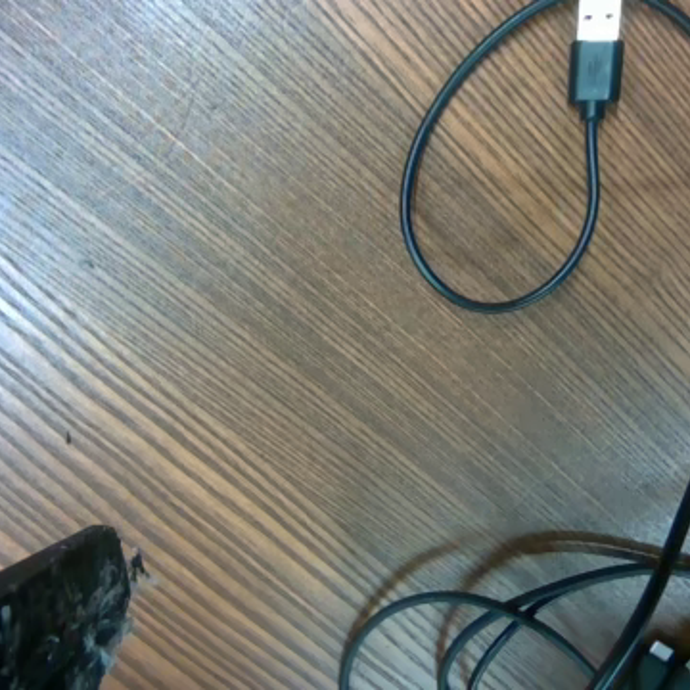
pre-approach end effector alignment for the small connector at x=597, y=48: right by 0.05 metres / up by 0.07 metres
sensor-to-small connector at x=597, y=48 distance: 0.18 metres
